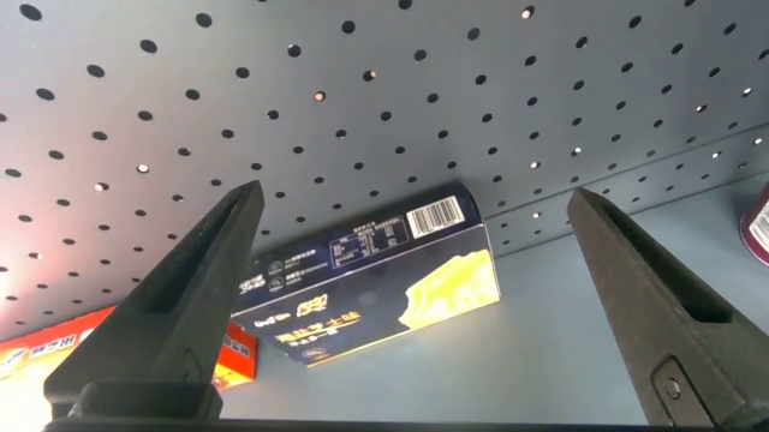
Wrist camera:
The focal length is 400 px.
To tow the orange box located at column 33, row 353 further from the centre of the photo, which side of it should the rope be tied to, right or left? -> Left.
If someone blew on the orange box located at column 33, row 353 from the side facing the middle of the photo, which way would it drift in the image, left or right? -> Left.
